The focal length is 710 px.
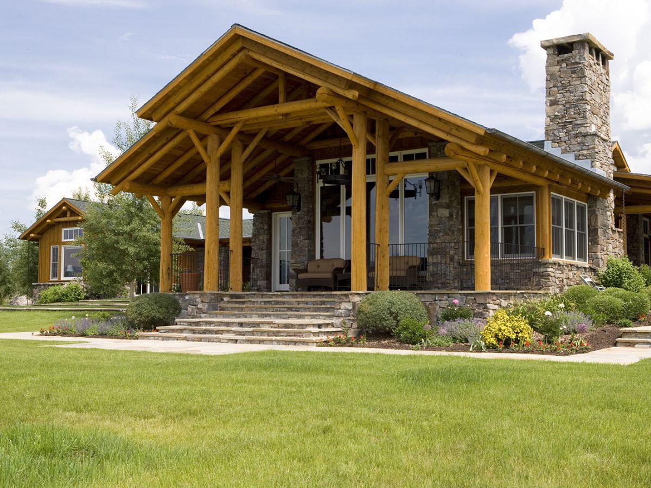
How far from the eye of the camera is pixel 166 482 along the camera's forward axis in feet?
12.3

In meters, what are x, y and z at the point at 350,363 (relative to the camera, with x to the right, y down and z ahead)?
(0.29, 1.42, 8.41)

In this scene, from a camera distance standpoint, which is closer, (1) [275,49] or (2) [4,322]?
(1) [275,49]

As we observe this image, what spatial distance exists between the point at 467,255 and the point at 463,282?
2.11 feet

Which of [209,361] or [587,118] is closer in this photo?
[209,361]

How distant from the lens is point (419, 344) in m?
11.4

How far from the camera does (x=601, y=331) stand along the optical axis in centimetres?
1280

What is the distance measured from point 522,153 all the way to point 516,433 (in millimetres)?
9827

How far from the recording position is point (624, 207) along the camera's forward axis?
2003 cm

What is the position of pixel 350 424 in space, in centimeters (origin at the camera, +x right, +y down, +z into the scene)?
(17, 128, 501)

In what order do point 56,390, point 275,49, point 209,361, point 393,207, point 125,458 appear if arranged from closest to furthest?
point 125,458, point 56,390, point 209,361, point 275,49, point 393,207

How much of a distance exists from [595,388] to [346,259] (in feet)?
34.8

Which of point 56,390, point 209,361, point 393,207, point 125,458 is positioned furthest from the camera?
point 393,207

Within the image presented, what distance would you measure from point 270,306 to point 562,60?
416 inches

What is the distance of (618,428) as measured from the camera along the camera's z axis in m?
4.88

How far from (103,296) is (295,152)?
59.3ft

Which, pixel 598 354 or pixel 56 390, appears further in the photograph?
pixel 598 354

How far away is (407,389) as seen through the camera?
6.39 meters

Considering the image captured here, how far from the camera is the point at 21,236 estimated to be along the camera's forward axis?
115ft

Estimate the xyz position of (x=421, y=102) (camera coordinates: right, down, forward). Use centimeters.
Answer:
(173, -256, 1275)

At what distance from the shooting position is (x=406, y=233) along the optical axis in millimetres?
16516

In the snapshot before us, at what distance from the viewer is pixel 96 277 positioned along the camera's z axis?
893 inches

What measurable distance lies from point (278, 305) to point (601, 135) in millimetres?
10528
